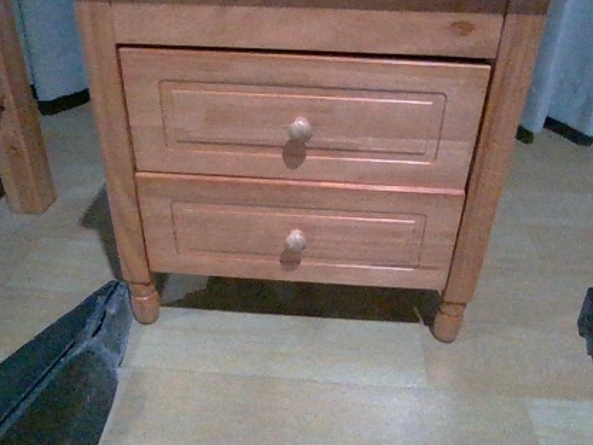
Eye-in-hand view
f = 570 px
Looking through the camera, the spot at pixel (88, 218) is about 96.9 cm away.
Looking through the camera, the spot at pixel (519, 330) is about 77.1 cm away.
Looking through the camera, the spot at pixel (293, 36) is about 51.9 cm away.
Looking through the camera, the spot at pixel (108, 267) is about 86.0 cm away.
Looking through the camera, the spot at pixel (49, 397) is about 7.7 cm away.
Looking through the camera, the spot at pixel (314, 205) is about 63.1 cm away.
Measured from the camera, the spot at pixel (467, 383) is 70.1 cm away.
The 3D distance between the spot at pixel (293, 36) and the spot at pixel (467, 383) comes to 46.2 cm.
